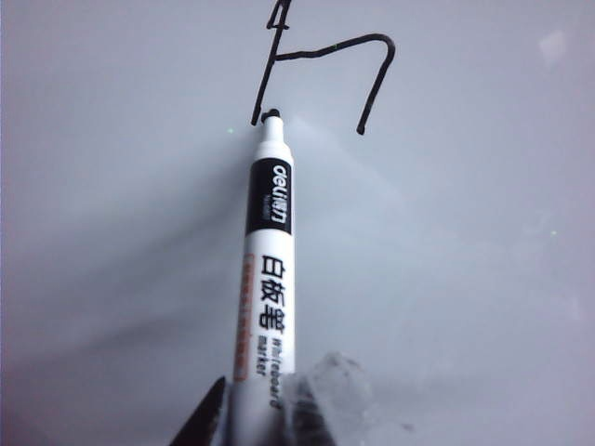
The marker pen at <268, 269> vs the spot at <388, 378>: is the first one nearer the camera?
yes
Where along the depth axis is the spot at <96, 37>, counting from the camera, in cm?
around 17.8 cm
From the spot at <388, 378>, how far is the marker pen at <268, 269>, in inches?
around 4.2 in
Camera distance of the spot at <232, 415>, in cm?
around 8.0 cm
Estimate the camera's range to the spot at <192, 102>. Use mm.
around 173 mm
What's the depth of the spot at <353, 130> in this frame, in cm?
around 15.5 cm
